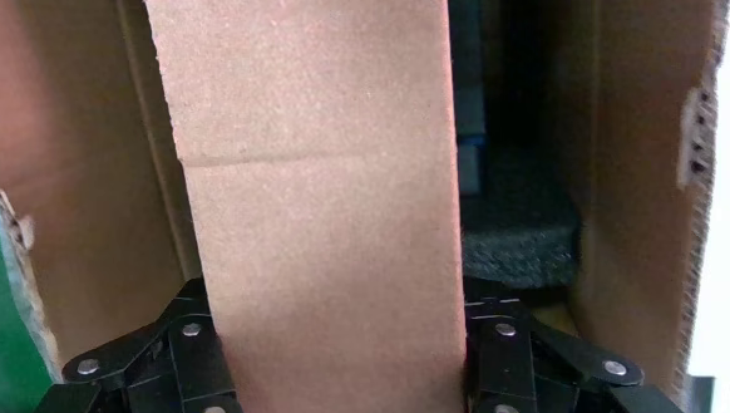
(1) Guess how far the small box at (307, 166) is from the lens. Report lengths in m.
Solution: About 0.110 m.
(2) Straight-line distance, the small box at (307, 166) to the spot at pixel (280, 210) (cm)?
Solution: About 1.1 cm.
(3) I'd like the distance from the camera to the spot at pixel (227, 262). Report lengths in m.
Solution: About 0.116 m.
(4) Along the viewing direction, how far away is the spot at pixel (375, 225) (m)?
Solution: About 0.113 m.
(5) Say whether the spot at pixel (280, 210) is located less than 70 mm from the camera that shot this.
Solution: No.
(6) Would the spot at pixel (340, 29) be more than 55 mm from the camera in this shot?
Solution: Yes.
